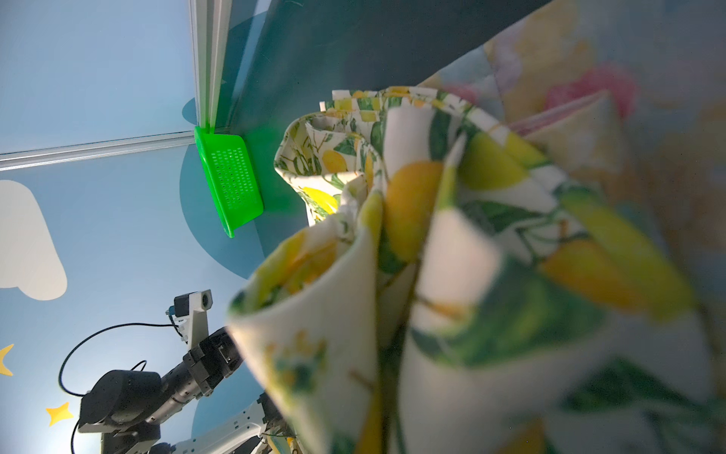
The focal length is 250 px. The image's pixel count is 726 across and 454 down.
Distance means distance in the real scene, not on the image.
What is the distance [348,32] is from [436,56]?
8.7cm

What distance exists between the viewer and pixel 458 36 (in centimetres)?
12.1

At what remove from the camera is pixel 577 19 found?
8.5cm

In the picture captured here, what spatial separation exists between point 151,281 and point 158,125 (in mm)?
443

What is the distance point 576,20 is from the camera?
0.279 ft

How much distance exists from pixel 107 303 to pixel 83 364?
0.161m

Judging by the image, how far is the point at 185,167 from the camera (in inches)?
32.57

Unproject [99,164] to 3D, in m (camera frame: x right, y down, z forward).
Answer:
(-0.733, -0.142, 0.708)

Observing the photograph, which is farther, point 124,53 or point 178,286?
point 178,286

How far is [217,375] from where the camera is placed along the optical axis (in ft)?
1.297

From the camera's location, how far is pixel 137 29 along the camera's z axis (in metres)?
0.340

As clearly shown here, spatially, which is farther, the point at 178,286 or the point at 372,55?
the point at 178,286

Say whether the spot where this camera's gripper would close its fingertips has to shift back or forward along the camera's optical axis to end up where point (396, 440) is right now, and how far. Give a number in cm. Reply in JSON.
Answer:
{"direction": "back", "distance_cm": 4.0}

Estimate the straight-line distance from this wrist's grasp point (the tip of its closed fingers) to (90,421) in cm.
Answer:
46.5

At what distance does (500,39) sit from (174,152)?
968mm

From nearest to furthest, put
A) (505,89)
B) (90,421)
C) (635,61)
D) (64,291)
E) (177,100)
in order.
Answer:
(635,61), (505,89), (90,421), (177,100), (64,291)

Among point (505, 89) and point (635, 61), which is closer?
point (635, 61)

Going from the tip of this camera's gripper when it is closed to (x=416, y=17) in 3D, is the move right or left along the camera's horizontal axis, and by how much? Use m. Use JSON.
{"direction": "right", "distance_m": 0.029}

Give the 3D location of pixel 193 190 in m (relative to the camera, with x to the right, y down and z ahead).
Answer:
(-0.559, -0.087, 0.841)

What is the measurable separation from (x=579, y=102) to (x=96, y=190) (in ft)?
3.365

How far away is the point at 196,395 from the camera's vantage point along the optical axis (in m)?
0.398

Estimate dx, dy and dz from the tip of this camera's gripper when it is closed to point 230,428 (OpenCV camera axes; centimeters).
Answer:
(-31.3, 41.1, 50.5)

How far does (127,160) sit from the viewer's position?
0.742 m

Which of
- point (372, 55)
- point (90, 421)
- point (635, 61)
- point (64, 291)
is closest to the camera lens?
point (635, 61)

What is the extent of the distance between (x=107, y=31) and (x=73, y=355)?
2.701 feet

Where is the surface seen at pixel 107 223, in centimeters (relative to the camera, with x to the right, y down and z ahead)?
(-72.6, 1.3, 72.5)

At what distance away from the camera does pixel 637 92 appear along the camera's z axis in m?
0.078
